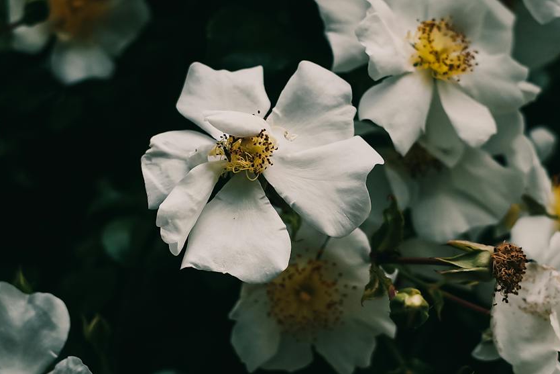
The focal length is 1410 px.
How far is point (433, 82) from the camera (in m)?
0.29
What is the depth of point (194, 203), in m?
0.27
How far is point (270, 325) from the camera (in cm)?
29.5
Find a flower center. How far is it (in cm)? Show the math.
Location: (306, 299)
Opposite edges: (286, 332), (328, 263)
Size in the image = √((328 − 286)² + (332 − 263)²) = 81 px
Physical size ≈ 1.7 cm
Distance from the camera = focal length × physical size ÷ size in the image = 1410 × 1.7 ÷ 81 = 29.6 cm
